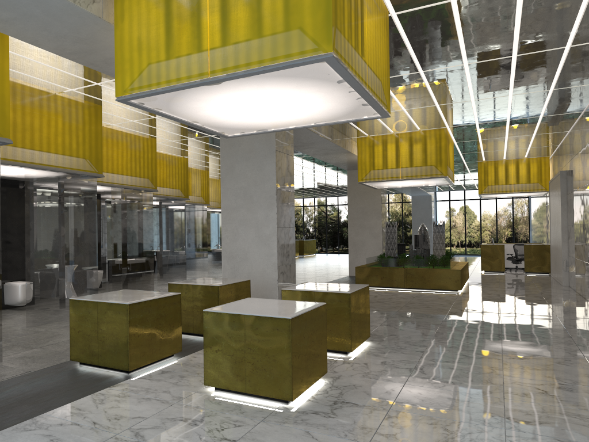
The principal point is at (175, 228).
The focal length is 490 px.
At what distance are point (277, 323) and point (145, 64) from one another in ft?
12.7

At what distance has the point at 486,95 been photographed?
13383 millimetres

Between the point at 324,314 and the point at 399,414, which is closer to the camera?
the point at 399,414

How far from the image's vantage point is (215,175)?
3096 centimetres

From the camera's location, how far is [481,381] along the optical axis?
725cm

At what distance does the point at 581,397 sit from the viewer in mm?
6485

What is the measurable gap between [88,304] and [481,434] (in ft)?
18.3

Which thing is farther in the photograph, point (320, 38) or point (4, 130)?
point (4, 130)

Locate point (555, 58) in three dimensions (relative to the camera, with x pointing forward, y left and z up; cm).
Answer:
(1053, -817, 364)

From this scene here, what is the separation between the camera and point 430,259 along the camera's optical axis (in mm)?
18368

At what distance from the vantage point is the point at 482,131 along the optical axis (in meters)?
18.2

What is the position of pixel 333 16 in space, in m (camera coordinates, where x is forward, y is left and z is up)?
(5.37, -1.75, 2.31)

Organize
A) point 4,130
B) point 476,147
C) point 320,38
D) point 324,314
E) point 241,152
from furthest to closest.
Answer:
point 476,147
point 241,152
point 4,130
point 324,314
point 320,38

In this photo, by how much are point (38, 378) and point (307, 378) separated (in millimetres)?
4048

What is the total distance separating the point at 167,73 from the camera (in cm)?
650

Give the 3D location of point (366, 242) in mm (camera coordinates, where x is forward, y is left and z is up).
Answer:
(24579, -9584, -706)

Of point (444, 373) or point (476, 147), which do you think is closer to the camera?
point (444, 373)

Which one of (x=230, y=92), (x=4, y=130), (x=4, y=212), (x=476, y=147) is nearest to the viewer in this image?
(x=230, y=92)

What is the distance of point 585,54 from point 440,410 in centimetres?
905

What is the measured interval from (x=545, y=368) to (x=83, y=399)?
24.0ft

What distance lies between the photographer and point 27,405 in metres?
6.43

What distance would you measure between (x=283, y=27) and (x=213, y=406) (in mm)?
4694

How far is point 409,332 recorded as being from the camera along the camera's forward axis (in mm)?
10816
